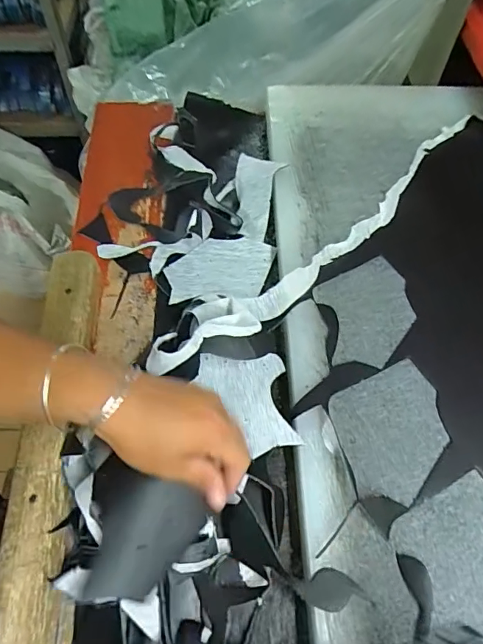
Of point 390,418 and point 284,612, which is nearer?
point 284,612

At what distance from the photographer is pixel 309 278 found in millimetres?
496

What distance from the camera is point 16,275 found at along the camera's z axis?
1333mm

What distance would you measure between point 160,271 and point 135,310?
5.3 centimetres

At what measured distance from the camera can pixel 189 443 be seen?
0.324 meters

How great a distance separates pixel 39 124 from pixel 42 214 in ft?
0.819

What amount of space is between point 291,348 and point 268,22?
1.663 feet

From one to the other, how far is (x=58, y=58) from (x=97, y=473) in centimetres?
112.7

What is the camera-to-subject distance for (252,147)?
650 millimetres

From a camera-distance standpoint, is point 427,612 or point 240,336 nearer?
point 427,612

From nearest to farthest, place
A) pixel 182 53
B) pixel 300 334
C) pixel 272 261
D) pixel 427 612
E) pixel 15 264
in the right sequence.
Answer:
pixel 427 612, pixel 300 334, pixel 272 261, pixel 182 53, pixel 15 264

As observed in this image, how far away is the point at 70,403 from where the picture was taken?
1.036ft

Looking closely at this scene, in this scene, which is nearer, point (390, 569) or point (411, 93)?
point (390, 569)

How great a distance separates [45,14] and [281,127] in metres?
0.838

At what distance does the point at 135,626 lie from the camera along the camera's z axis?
0.330 metres

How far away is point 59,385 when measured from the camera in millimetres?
322

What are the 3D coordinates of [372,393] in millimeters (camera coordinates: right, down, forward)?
(124, 68, 437)

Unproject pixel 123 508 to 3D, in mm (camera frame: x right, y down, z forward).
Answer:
(-92, 145, 360)

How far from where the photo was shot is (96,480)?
36.3 cm

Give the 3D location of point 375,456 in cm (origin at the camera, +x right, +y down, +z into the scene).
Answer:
(11.8, 11.8, 40.9)

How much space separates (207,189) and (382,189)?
0.699ft

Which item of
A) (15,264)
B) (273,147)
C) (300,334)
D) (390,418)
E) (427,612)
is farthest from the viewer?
(15,264)

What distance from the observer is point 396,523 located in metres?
0.380
